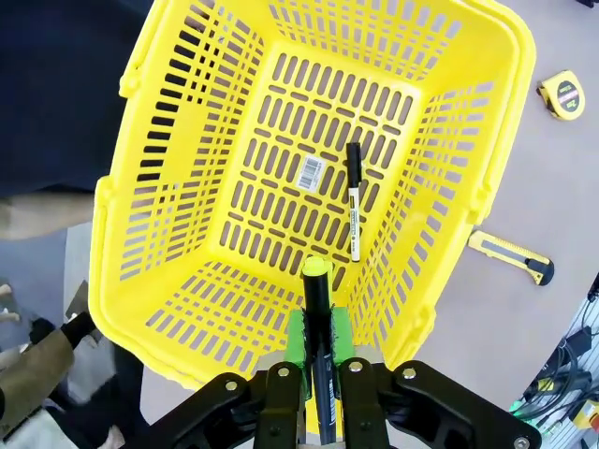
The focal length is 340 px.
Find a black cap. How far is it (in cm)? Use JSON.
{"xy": [354, 158], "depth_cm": 35.9}
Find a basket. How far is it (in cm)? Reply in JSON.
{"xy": [223, 191], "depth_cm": 40.4}
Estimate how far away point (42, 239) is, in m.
1.622
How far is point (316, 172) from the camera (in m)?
0.381
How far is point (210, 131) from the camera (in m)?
0.325
